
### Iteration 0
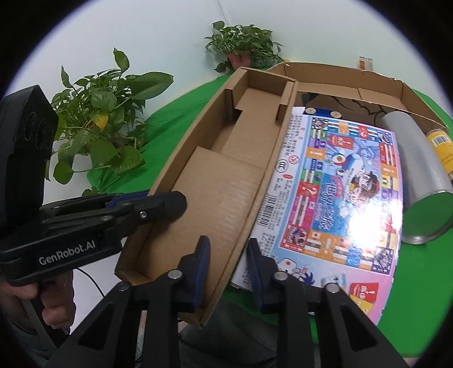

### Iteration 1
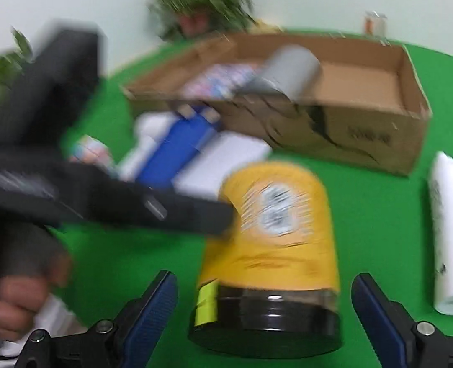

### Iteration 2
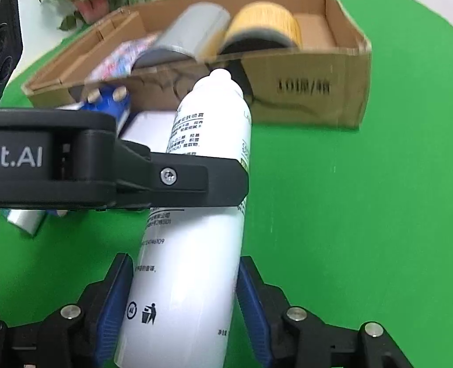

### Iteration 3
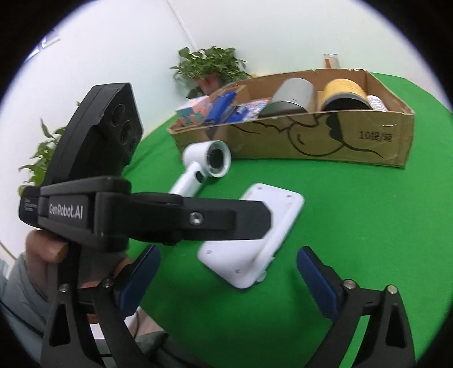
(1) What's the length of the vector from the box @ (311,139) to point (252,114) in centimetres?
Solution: 16.5 centimetres
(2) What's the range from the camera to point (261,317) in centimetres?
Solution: 11.4 centimetres
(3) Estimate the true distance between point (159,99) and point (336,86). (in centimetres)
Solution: 96.8 centimetres
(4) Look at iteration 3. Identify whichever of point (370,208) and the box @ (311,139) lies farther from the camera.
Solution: the box @ (311,139)
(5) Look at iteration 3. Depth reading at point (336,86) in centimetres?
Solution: 17.2 centimetres
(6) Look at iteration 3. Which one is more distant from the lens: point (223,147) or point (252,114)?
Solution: point (252,114)
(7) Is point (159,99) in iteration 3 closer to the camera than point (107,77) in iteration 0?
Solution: no
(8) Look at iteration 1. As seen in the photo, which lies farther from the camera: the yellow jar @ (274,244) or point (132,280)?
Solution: point (132,280)
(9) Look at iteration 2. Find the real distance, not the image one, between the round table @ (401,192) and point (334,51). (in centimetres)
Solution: 12.0 centimetres
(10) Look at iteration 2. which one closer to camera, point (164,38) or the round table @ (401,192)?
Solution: the round table @ (401,192)
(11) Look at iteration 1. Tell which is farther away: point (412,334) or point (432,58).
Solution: point (432,58)
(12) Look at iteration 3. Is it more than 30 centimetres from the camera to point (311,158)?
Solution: no
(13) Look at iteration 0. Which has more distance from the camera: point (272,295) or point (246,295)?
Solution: point (246,295)
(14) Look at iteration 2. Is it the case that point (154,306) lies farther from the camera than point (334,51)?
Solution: no
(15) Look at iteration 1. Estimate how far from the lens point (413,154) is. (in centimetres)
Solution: 20.8 centimetres
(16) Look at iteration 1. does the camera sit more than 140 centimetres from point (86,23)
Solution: no
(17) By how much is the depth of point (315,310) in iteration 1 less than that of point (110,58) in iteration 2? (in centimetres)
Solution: 27.3 centimetres
